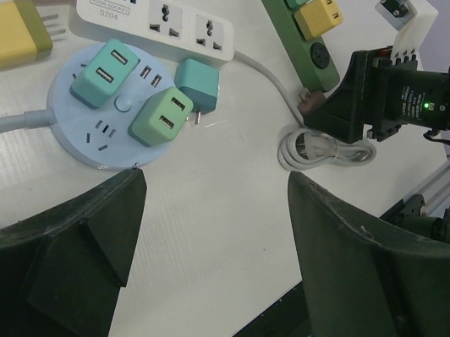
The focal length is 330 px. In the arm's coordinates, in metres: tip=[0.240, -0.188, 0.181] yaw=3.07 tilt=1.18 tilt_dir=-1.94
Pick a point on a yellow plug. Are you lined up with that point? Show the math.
Yellow plug: at (319, 15)
Going straight down, the gripper lands at: (108, 186)
Error right in the image ≈ 0.210 m
Error up in the image ≈ 0.205 m
Image right, in the arm's axes = (cos(yaw), sin(yaw)) = (cos(3.07), sin(3.07)) = (-0.997, 0.072)
Image up, in the arm's axes = (-sin(yaw), cos(yaw)) = (-0.072, -0.997)
Move = error right · image right + error up · image up = 0.210 · (-0.997, 0.072) + 0.205 · (-0.072, -0.997) = (-0.224, -0.189) m
New position = tip + move = (0.240, -0.188) + (-0.224, -0.189) = (0.016, -0.377) m
Distance to move = √((-0.224)² + (-0.189)²) = 0.293 m
Lined up (within 0.02 m)? 0.293 ≥ 0.02, so no
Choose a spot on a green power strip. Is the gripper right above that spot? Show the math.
Green power strip: at (321, 76)
Going straight down, the gripper lands at: (108, 186)
Error right in the image ≈ 0.254 m
Error up in the image ≈ 0.151 m
Image right, in the arm's axes = (cos(yaw), sin(yaw)) = (cos(3.07), sin(3.07)) = (-0.997, 0.072)
Image up, in the arm's axes = (-sin(yaw), cos(yaw)) = (-0.072, -0.997)
Move = error right · image right + error up · image up = 0.254 · (-0.997, 0.072) + 0.151 · (-0.072, -0.997) = (-0.264, -0.132) m
New position = tip + move = (0.240, -0.188) + (-0.264, -0.132) = (-0.024, -0.320) m
Distance to move = √((-0.264)² + (-0.132)²) = 0.295 m
Lined up (within 0.02 m)? 0.295 ≥ 0.02, so no
